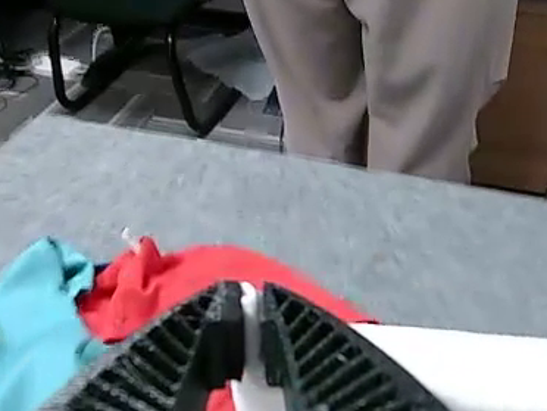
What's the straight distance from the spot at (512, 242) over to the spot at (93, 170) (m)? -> 0.367m.
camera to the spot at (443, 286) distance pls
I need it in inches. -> 18.4in.
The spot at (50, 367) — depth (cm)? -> 38.5cm.
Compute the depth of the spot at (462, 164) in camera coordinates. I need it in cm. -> 84.1cm.
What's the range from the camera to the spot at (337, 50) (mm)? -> 811mm.
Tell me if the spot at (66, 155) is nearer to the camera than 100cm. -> Yes.
